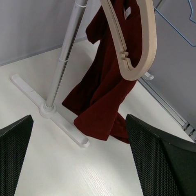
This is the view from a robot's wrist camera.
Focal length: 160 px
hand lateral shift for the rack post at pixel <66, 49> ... 2.7 cm to the left
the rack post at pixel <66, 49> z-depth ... 35.3 cm
